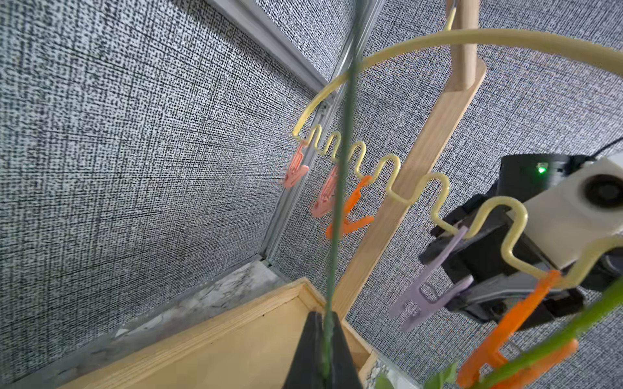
As far as I can tell, the spot at pixel (253,118) is 39.3 cm from the camera.
Along the camera's viewing axis, the spot at pixel (130,129) is 24.8 cm out.
Going straight from the spot at pixel (523,276) to the spot at pixel (253,118) covers 40.0 cm.
The 3D distance between the spot at pixel (250,243) and the spot at pixel (130,129) comes to 39.1 cm.
The camera's distance to the spot at pixel (523,276) comes out to 15.0 cm.
Measured from the camera, the spot at pixel (304,292) sits behind the spot at pixel (99,204) by 27.9 cm.
